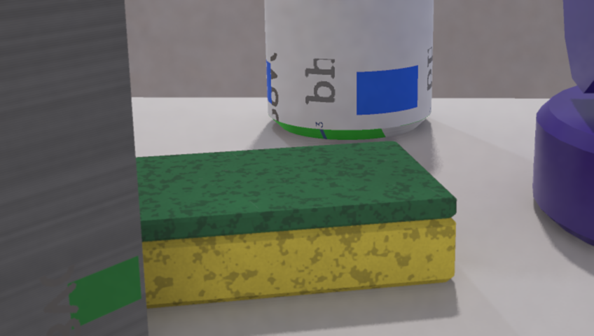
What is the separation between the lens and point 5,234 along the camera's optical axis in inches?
7.65

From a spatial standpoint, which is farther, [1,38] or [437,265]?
[437,265]

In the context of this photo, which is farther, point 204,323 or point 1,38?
point 204,323

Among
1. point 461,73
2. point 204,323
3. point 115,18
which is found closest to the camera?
point 115,18

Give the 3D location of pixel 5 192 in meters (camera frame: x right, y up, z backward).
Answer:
(-0.060, -0.005, -0.193)

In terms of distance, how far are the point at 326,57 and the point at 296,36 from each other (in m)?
0.016

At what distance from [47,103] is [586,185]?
0.168 m

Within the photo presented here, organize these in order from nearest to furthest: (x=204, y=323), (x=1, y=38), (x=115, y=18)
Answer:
(x=1, y=38), (x=115, y=18), (x=204, y=323)

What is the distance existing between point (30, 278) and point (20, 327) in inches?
0.42

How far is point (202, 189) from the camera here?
0.273 m

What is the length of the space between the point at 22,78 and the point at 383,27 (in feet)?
0.781

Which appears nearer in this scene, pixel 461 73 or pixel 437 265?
pixel 437 265

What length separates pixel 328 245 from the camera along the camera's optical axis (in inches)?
10.16

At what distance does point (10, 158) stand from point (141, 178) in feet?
0.308

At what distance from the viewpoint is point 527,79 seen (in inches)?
33.47

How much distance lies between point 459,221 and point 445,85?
0.555 metres

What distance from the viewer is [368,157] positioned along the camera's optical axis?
303 mm

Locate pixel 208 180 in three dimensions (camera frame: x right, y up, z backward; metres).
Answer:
(-0.027, -0.004, -0.282)

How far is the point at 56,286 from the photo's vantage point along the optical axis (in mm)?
207

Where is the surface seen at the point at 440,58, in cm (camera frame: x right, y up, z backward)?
(13.0, 9.9, -85.3)

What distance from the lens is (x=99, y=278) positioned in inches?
8.52

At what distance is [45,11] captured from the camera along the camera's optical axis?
19.3 centimetres

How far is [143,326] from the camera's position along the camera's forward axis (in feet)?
0.756
